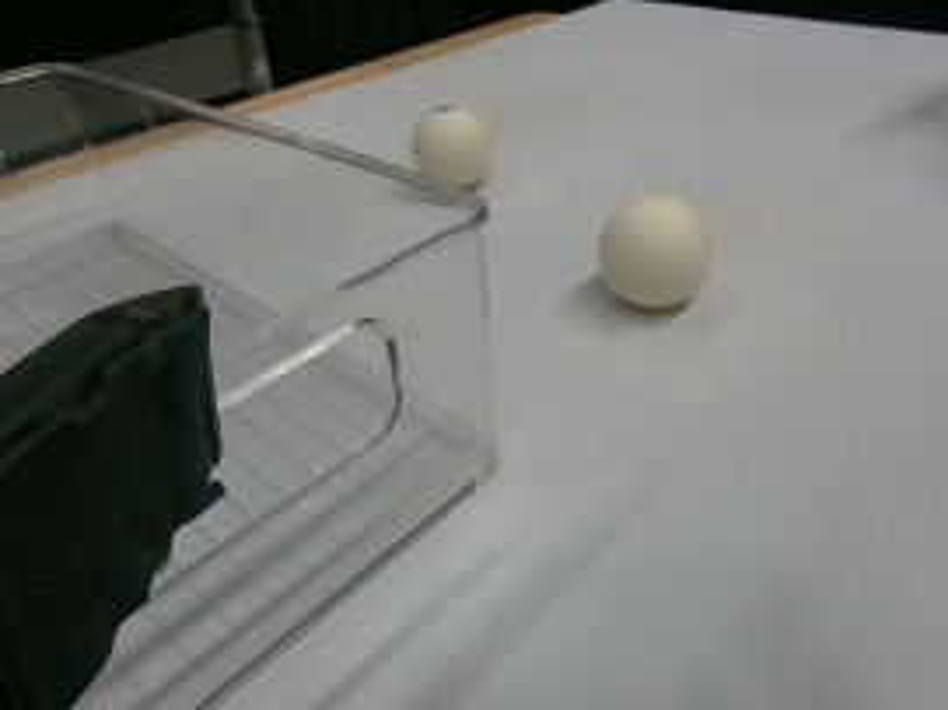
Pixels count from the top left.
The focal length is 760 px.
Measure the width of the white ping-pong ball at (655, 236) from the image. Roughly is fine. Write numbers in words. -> Thirty-nine millimetres.
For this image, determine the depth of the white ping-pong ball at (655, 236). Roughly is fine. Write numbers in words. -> Two hundred fifty-eight millimetres.
